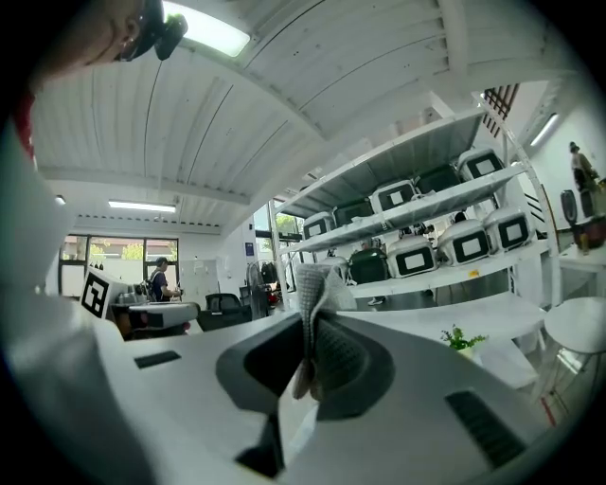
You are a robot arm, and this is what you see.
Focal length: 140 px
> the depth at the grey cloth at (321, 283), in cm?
Roughly 9.6 centimetres.
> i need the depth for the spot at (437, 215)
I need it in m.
Roughly 0.994 metres.
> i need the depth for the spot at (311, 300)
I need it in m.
Roughly 0.092 metres.
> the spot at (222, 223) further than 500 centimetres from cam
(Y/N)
N.
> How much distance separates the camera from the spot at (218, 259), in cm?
Roughly 352.7 centimetres.
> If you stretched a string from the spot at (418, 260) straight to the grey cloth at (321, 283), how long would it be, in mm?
Roughly 1002 millimetres.
